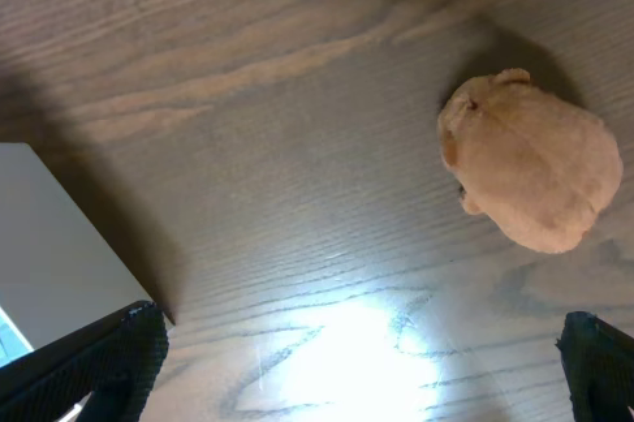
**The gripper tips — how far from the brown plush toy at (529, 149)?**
163 mm, roughly.

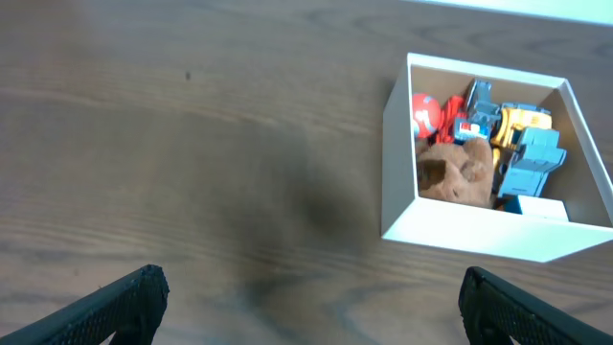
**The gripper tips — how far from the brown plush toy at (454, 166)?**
231 mm, roughly.

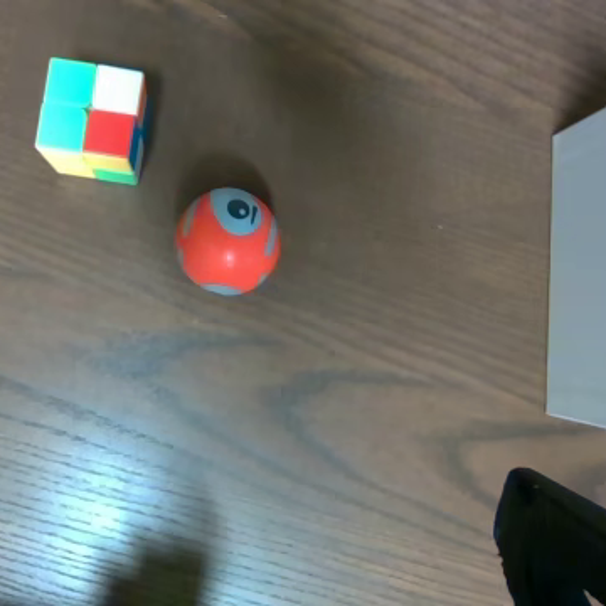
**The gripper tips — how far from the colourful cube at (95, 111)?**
244 mm, roughly.

